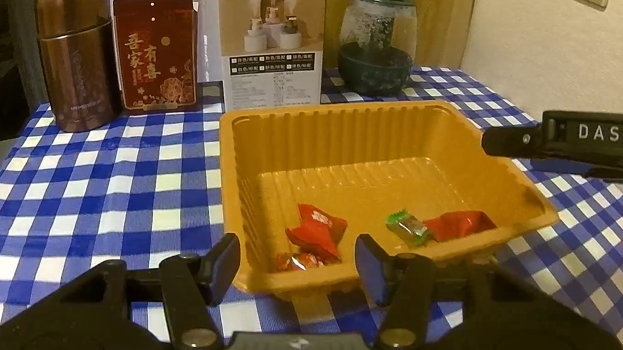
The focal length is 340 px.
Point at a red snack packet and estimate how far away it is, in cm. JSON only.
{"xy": [458, 224], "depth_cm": 26.5}
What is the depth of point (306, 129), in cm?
36.1
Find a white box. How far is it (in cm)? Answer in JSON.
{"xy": [271, 14], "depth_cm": 38.8}
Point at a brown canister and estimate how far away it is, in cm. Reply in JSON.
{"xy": [74, 18], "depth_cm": 33.5}
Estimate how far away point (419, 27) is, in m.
0.621
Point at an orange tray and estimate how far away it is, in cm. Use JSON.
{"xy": [365, 162], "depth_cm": 39.0}
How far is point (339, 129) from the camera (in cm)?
36.9
